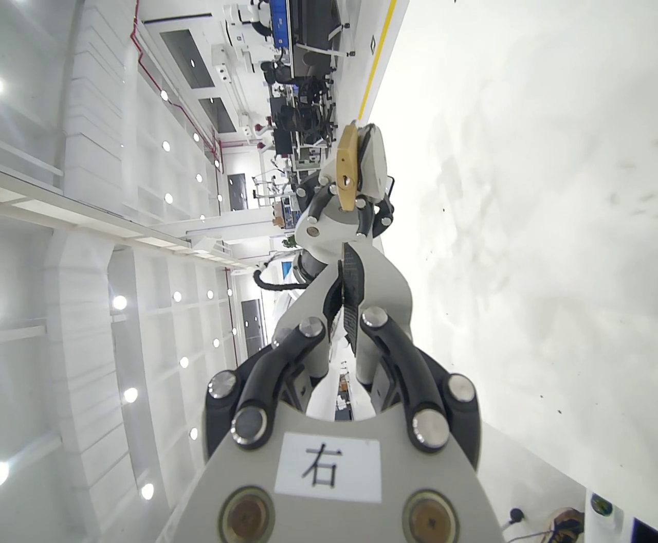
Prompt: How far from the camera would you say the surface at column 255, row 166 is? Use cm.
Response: about 635.4 cm

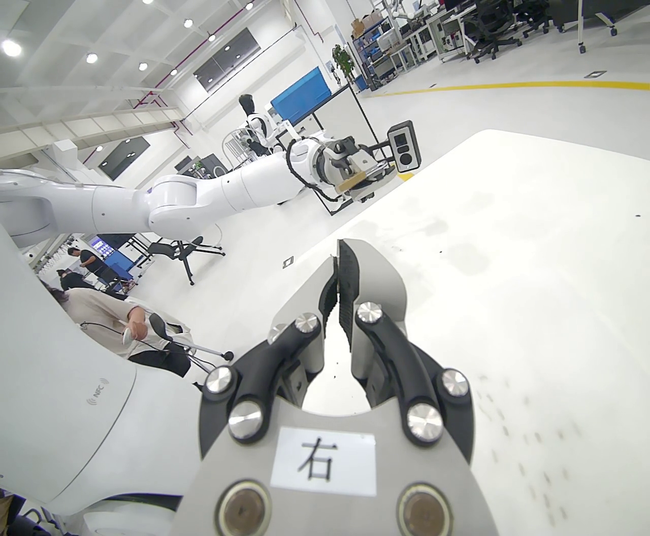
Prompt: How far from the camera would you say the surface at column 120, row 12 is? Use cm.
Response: about 276.3 cm

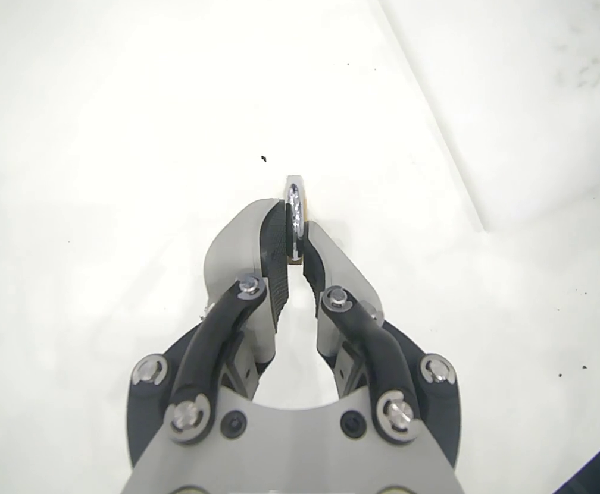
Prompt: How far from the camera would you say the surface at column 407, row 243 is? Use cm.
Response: about 17.8 cm

